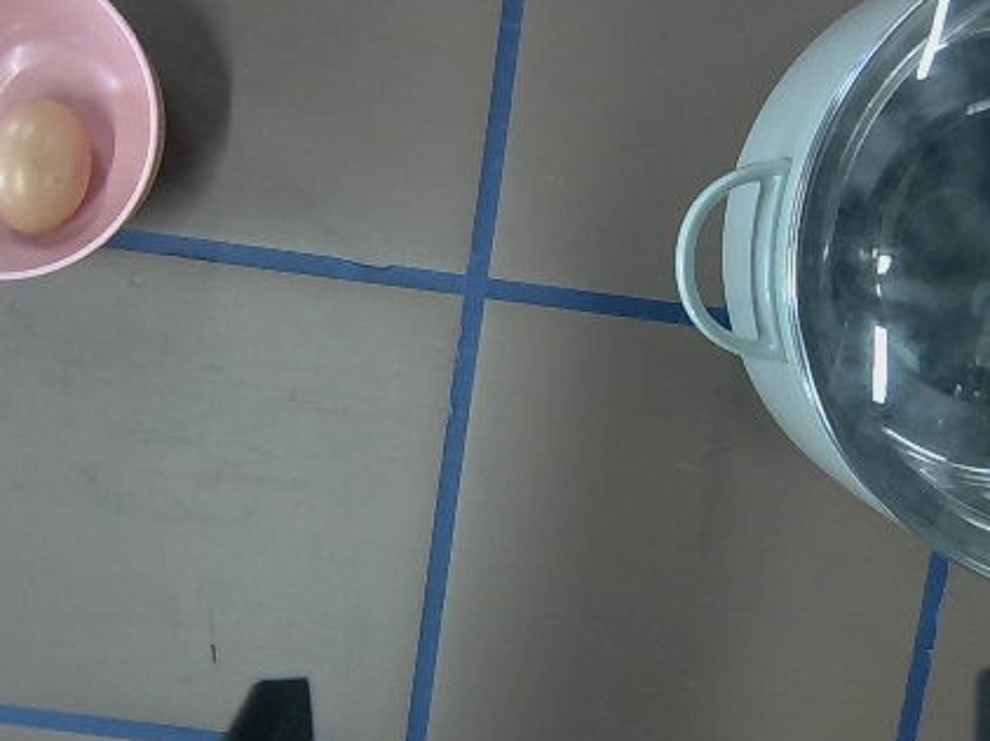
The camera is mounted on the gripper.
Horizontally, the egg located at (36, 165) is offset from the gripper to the left.
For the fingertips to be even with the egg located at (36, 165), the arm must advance 12.8 in.
